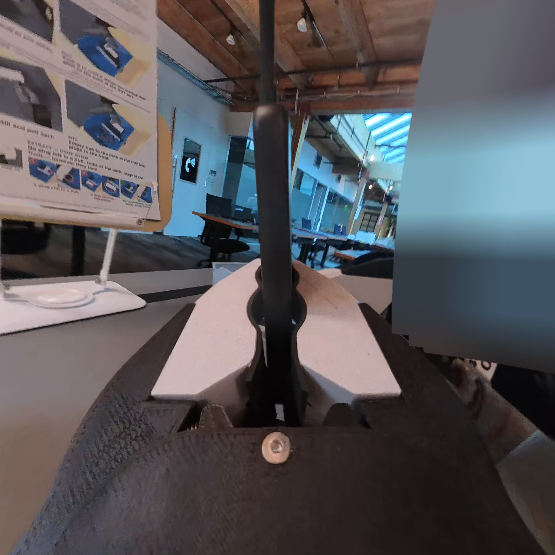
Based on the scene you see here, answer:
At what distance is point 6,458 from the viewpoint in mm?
191

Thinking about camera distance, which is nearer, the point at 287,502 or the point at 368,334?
the point at 287,502

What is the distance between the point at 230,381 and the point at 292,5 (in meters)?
4.589

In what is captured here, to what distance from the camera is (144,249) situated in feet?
12.020

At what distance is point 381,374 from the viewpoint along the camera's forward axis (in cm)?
6.7

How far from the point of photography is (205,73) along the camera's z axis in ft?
15.436

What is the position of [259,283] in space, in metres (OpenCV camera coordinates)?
(-0.007, 0.003, 0.105)

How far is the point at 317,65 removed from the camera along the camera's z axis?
412.4 cm

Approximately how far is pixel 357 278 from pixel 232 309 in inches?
3.67

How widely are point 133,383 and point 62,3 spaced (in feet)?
1.905

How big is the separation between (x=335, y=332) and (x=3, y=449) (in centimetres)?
29.2

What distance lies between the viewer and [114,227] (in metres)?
0.438

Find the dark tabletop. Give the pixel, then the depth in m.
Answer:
[66, 360], 0.302 m

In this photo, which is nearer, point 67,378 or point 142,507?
point 142,507

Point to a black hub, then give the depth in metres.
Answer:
[271, 191], 0.075 metres

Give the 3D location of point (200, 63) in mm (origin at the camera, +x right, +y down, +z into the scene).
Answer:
(-1411, -3941, 4569)

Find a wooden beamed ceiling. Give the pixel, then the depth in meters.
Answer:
(334, 37), 3.435 meters

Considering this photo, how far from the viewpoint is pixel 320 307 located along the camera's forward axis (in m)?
0.092

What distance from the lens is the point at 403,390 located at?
0.063 m

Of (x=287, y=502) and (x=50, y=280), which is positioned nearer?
(x=287, y=502)
